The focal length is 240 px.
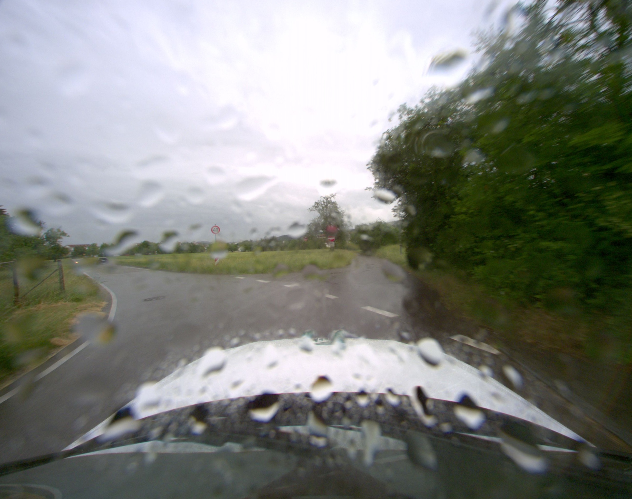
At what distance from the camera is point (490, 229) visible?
5.38m

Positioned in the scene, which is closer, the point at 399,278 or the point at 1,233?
the point at 399,278

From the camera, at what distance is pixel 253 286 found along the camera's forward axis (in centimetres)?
967

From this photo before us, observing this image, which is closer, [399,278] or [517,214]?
[517,214]

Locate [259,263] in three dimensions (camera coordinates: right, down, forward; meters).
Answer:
(-4.22, 1.06, 16.46)

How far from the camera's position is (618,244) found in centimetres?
298

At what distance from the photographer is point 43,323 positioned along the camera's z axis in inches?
156

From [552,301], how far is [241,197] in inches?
666

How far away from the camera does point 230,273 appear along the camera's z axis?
15115mm

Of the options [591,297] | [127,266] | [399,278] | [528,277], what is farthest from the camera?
[127,266]

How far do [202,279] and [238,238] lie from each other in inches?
145

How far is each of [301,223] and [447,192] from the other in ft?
45.3

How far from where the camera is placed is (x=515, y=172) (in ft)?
13.6

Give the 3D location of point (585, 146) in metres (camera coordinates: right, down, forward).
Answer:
(2.95, -1.12, 2.64)

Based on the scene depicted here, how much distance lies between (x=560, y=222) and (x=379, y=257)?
85.1ft

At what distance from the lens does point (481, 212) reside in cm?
532

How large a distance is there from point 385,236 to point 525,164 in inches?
1315

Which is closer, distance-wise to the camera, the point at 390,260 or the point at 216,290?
the point at 216,290

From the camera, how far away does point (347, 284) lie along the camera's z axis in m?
9.50

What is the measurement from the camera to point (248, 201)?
17.2 m

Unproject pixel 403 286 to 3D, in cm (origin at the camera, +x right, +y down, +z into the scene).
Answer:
(306, 138, 868)

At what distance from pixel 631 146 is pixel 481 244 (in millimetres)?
2800

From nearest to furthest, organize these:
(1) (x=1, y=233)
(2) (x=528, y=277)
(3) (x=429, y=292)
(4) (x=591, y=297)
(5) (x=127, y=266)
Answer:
(4) (x=591, y=297), (2) (x=528, y=277), (3) (x=429, y=292), (1) (x=1, y=233), (5) (x=127, y=266)
